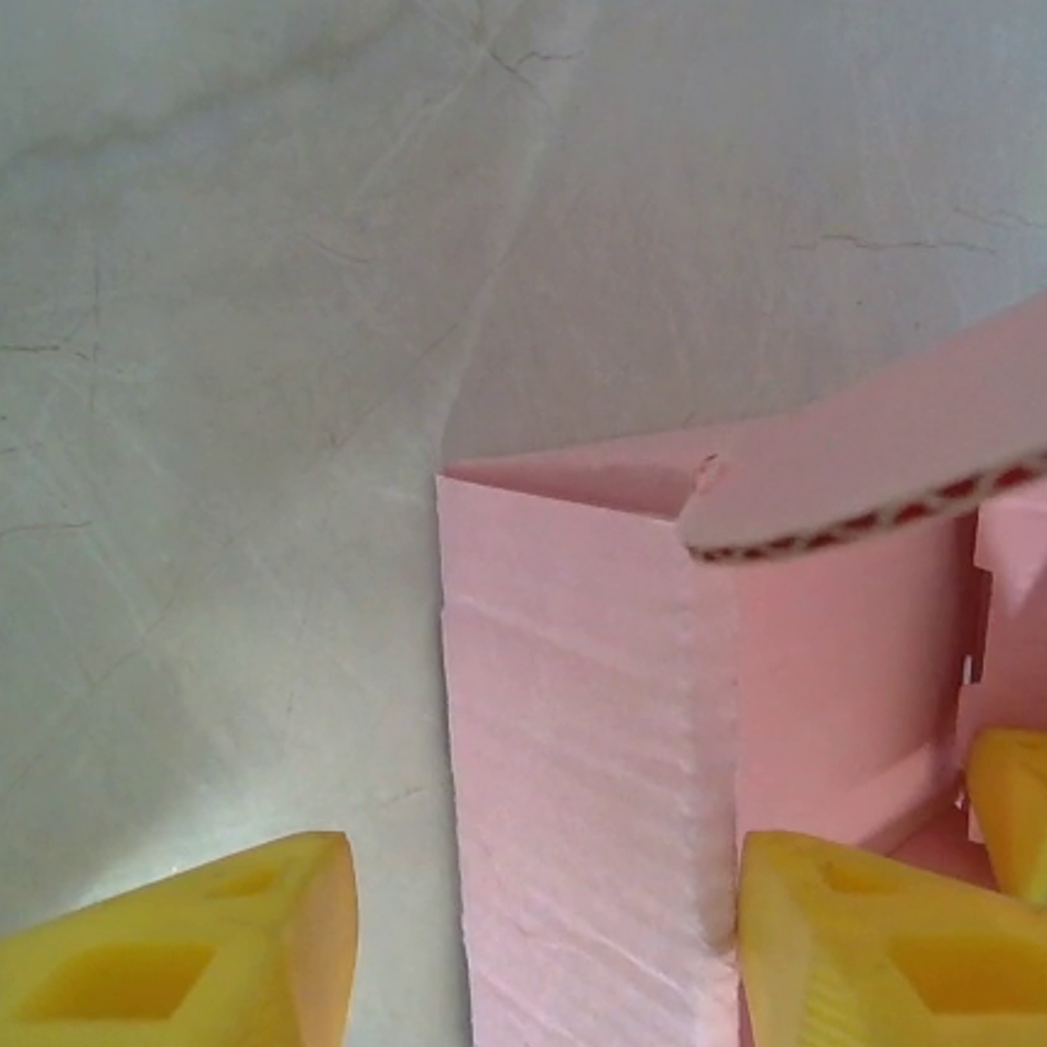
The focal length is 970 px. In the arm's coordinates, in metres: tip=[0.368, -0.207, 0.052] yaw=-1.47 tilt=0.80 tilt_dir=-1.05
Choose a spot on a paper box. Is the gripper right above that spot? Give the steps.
Paper box: pixel (717, 633)
Where the gripper would land: (365, 786)
Offset right in the picture ≈ 0.011 m
Offset up in the picture ≈ 0.025 m
Picture right, in the arm's axes = (cos(yaw), sin(yaw)) = (cos(-1.47), sin(-1.47)) = (0.101, -0.995)
Picture up, in the arm's axes = (-sin(yaw), cos(yaw)) = (0.995, 0.101)
Move = offset right × picture right + offset up × picture up = 0.011 × (0.101, -0.995) + 0.025 × (0.995, 0.101) = (0.026, -0.008) m
Target = tip + move = (0.368, -0.207) + (0.026, -0.008) = (0.394, -0.215) m
Distance to move = √(0.026² + (-0.008)²) = 0.027 m
Lined up (within 0.02 m)? 0.027 ≥ 0.02, so no
